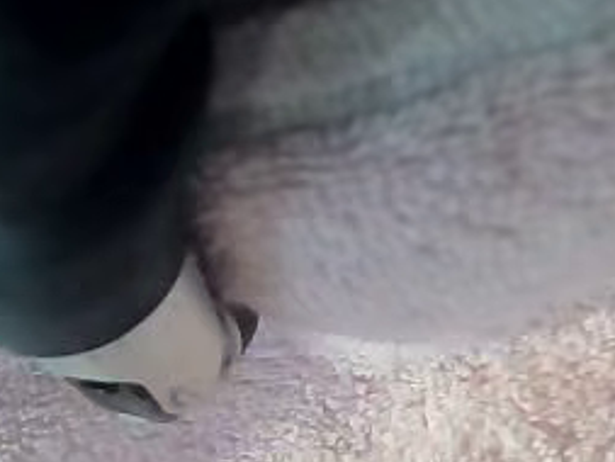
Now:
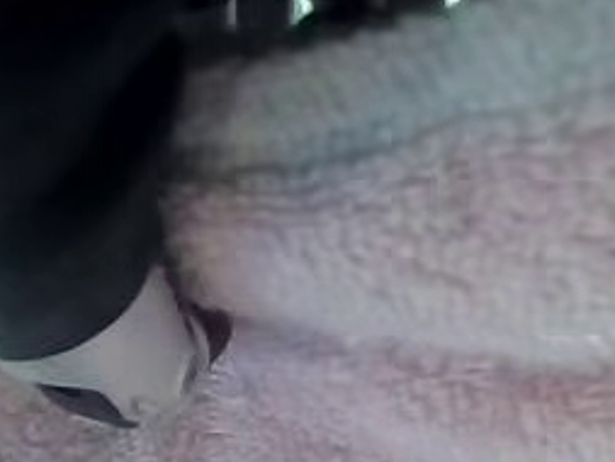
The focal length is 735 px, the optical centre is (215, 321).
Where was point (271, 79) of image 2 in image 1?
moved
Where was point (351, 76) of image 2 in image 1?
moved
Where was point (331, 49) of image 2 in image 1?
moved
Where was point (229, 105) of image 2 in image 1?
moved
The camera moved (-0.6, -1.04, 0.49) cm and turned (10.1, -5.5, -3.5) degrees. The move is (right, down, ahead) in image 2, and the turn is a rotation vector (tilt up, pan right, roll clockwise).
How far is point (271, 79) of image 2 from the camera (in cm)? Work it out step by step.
In image 1: it moved, so can't triangulate
Depth: about 8.7 cm
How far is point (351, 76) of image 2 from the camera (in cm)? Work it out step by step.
In image 1: it moved, so can't triangulate
Depth: about 8.8 cm
